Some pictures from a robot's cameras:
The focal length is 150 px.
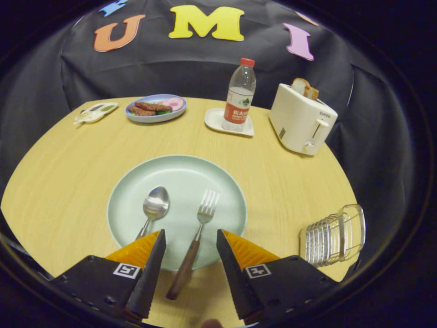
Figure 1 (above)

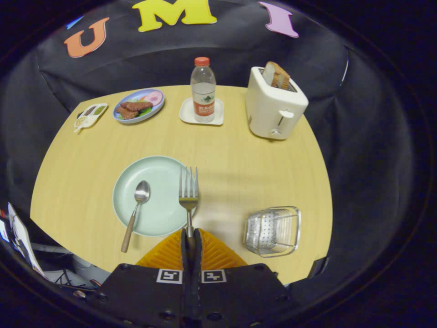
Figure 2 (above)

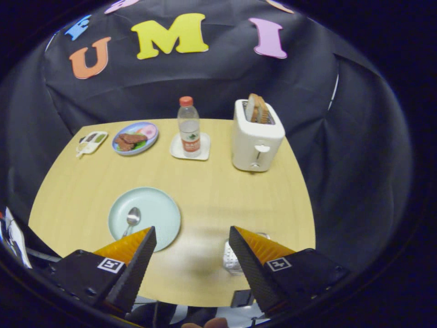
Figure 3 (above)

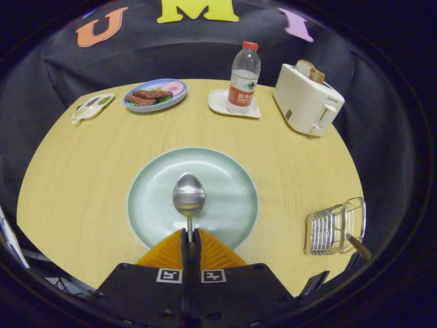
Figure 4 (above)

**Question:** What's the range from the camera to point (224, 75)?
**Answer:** 55.6 cm

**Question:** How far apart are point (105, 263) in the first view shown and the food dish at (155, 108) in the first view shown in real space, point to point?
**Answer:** 43.2 cm

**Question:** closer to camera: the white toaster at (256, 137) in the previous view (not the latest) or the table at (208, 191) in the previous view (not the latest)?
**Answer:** the white toaster

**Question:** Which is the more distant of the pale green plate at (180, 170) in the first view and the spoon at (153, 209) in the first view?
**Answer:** the pale green plate

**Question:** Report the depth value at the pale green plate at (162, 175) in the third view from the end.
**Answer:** 32.9 cm

